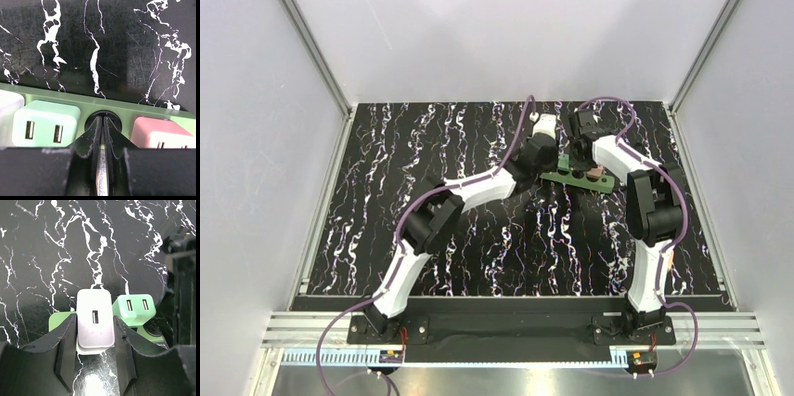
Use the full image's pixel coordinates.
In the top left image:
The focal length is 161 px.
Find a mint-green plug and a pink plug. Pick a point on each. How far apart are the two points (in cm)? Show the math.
Mint-green plug: pixel (46, 124), depth ≈ 10.7 cm
Pink plug: pixel (161, 131), depth ≈ 11.6 cm
Offset across the image ≈ 8.1 cm
Depth offset = 11.6 - 10.7 = 0.9 cm
Distance = √(offset across the image² + depth offset²) = √(8.1² + 0.9²) = 8.1 cm
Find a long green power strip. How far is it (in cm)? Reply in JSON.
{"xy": [143, 107], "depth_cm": 17.1}
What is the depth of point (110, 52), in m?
0.166
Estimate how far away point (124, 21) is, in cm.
15.8
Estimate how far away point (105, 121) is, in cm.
13.5
